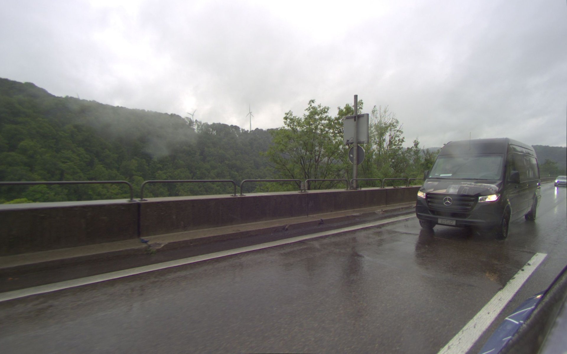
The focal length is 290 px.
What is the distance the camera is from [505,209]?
6.85 meters

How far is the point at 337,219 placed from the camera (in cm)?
918

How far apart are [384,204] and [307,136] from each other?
734 cm

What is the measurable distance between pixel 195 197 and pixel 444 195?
7.45 m

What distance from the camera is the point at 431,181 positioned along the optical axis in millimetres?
8054

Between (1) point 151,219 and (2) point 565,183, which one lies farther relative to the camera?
(2) point 565,183

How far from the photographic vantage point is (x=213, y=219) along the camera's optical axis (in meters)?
6.98

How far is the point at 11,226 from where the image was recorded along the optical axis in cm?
467

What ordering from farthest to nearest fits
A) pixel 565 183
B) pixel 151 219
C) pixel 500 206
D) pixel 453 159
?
1. pixel 565 183
2. pixel 453 159
3. pixel 500 206
4. pixel 151 219

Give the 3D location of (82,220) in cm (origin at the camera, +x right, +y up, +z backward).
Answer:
(-353, -80, -526)

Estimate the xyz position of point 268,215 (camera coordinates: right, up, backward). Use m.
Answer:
(-0.31, -1.13, -8.12)

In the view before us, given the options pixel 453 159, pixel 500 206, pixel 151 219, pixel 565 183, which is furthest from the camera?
pixel 565 183

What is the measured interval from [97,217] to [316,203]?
6115 mm

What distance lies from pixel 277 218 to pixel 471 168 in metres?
6.17

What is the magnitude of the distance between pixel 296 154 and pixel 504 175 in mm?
12438

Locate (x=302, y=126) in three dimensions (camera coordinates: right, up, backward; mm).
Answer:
(1404, 2713, -17706)

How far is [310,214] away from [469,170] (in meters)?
5.00

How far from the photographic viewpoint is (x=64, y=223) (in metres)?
5.07

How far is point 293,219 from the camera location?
8.36m

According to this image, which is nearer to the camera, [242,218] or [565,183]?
[242,218]

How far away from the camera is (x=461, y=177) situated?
777 centimetres

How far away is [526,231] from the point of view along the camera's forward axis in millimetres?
7592

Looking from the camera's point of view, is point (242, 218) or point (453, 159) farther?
point (453, 159)
